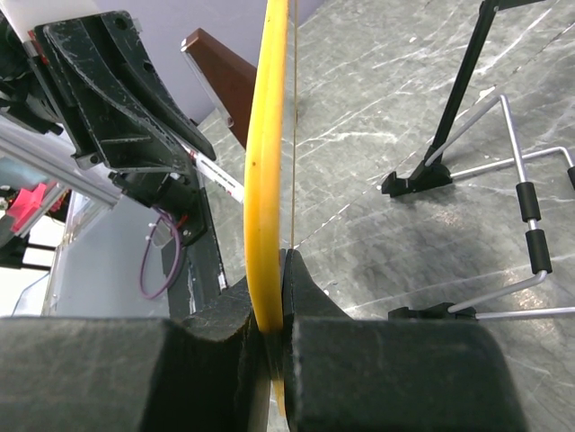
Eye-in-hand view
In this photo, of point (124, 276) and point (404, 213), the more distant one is point (124, 276).
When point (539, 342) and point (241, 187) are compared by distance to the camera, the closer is point (241, 187).
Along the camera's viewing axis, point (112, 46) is 0.243 metres out.
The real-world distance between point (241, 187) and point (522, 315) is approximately 0.249 metres.
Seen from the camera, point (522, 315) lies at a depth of 0.286 metres.
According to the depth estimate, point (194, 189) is 0.691 metres from the camera.
